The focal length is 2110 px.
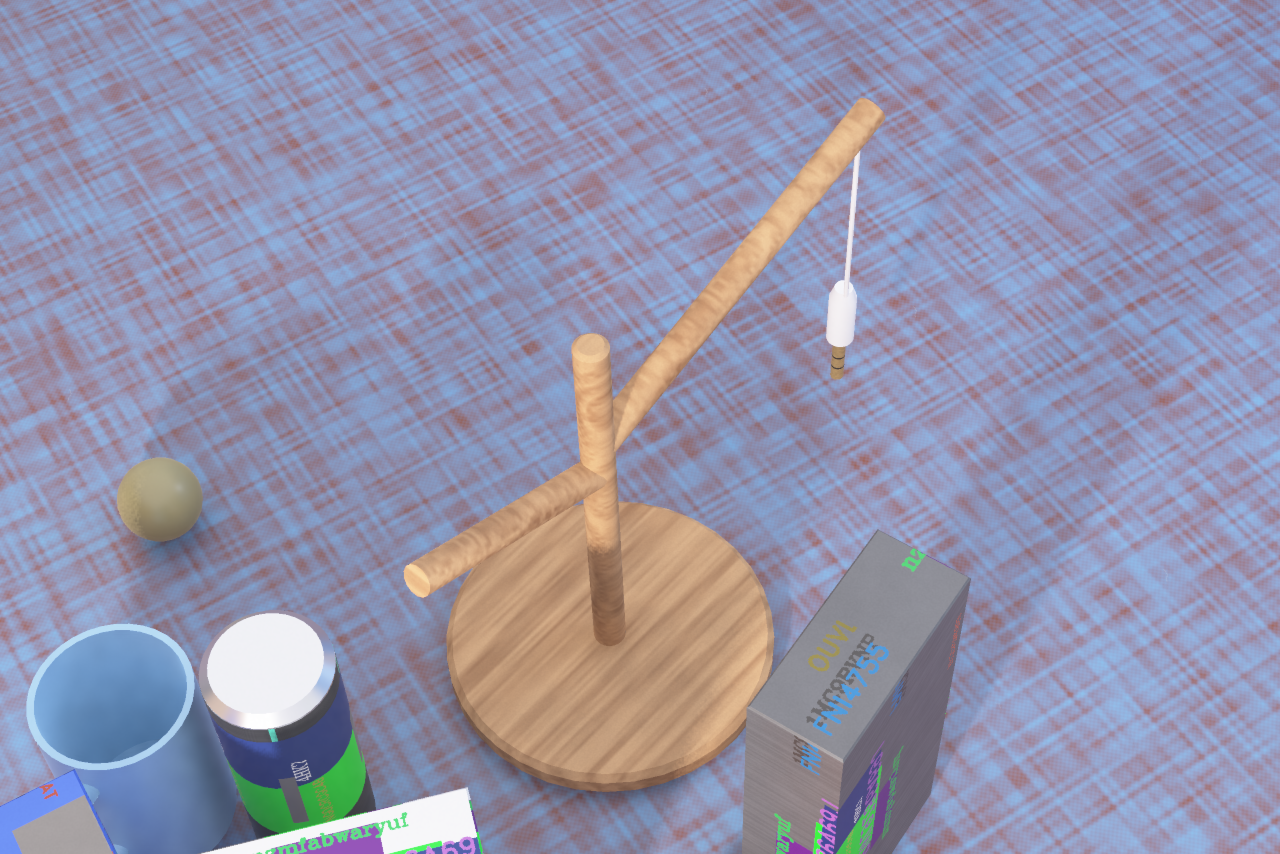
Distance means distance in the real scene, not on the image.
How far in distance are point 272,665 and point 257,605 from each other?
0.588 feet

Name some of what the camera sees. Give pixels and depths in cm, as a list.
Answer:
- ball (159,499): 98.2 cm
- box (856,710): 74.9 cm

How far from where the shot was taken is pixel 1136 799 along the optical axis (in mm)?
918

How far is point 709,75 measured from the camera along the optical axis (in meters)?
1.194

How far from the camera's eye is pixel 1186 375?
1.057 metres

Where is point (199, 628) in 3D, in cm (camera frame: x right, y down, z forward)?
(-20.5, 9.4, 98.1)

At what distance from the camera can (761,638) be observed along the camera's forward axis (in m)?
0.955

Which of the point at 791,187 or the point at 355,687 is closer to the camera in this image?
the point at 791,187

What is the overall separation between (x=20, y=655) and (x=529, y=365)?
0.284 m

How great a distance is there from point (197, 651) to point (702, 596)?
0.769ft

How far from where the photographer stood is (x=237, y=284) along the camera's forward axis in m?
1.108

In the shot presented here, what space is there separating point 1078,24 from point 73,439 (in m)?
0.606

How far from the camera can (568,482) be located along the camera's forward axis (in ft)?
2.747

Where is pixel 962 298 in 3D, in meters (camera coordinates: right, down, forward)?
(0.167, -0.066, 1.091)

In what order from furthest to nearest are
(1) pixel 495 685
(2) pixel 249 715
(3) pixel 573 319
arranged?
(3) pixel 573 319 > (1) pixel 495 685 > (2) pixel 249 715

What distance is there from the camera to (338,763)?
84.8 centimetres

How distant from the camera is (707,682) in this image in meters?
0.942

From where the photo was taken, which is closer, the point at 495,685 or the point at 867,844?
the point at 867,844
